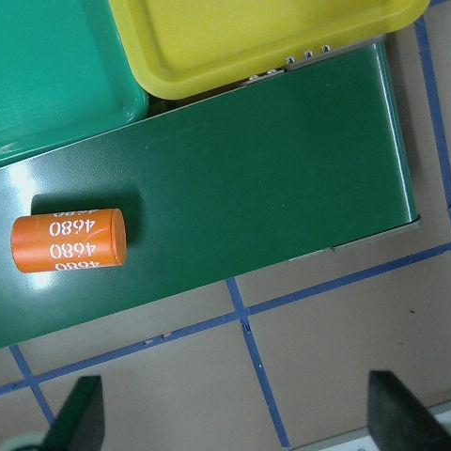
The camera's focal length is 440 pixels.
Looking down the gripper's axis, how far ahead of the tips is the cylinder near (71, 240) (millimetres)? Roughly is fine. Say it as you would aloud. One hundred ninety millimetres.
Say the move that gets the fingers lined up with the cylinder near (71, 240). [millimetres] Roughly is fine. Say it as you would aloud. Left: one hundred fourteen millimetres / up: twenty-five millimetres.
